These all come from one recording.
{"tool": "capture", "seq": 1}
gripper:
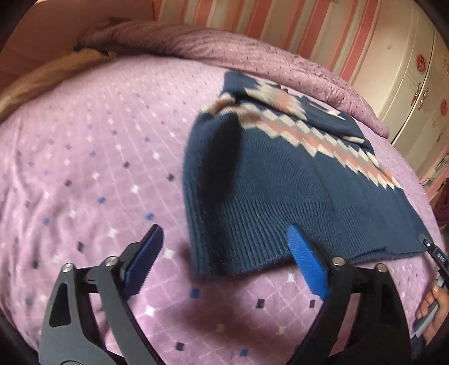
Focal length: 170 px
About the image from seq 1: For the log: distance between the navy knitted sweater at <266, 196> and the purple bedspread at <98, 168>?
Best guess: 180 mm.
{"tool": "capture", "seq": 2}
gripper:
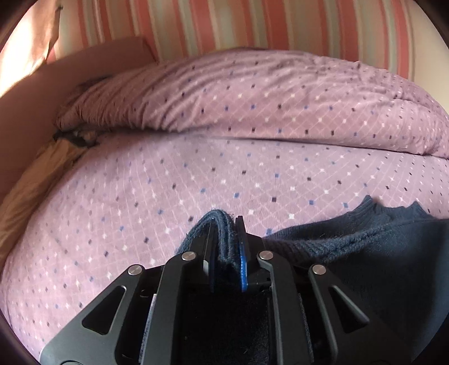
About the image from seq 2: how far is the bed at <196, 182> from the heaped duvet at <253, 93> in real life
Somewhere around 203 mm.
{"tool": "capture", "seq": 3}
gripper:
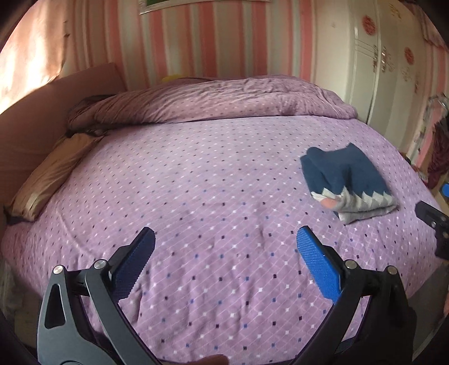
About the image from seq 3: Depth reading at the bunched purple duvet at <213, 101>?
The bunched purple duvet at <213, 101> sits about 878 mm away.
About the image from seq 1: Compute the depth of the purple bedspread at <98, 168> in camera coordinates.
Approximately 149 mm.
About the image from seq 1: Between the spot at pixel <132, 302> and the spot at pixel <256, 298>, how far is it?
Best guess: 94 mm.
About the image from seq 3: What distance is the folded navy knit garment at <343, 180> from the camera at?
It's roughly 351 mm from the lens.
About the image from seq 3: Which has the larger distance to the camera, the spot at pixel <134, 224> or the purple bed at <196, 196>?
The purple bed at <196, 196> lies farther out.
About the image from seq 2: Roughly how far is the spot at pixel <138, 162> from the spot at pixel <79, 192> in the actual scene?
Just about 179 mm.
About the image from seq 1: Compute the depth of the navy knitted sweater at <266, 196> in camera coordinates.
The navy knitted sweater at <266, 196> sits about 169 mm away.
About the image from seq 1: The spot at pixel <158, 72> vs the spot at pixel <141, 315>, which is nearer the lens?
The spot at pixel <141, 315>, it seems.
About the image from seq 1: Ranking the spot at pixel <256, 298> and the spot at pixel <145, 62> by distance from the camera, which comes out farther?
I think the spot at pixel <145, 62>.
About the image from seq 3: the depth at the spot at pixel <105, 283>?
I'd say 55 mm.
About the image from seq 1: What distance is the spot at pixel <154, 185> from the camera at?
Roughly 157 mm.
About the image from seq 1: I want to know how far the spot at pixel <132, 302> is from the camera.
It's roughly 89 mm from the lens.
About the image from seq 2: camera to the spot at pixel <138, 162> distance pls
About 349 mm.
